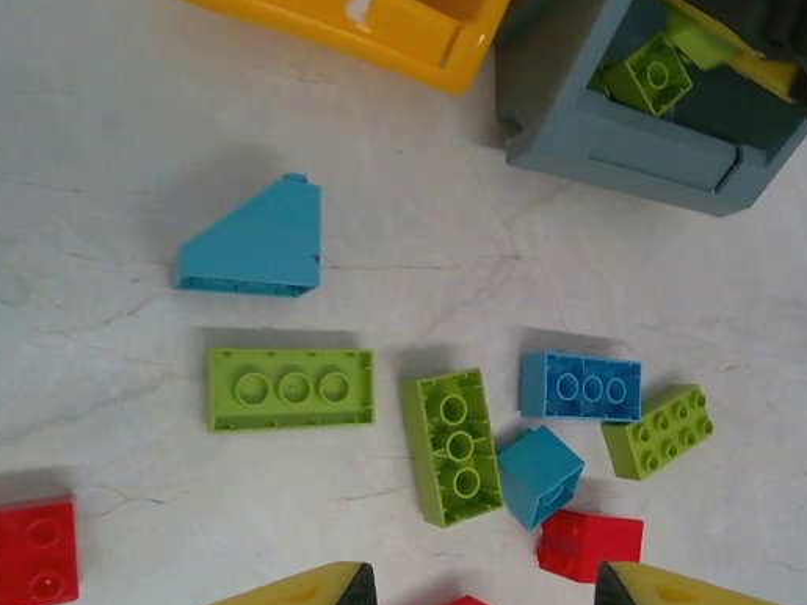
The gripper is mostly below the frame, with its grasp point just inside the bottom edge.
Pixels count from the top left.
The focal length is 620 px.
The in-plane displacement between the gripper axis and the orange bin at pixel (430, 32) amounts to 2 cm left and 8 cm up.
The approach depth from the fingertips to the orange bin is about 21 cm.
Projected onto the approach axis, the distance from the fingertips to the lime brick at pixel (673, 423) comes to 22 cm.
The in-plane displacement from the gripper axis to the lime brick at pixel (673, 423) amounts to 11 cm right and 11 cm down.
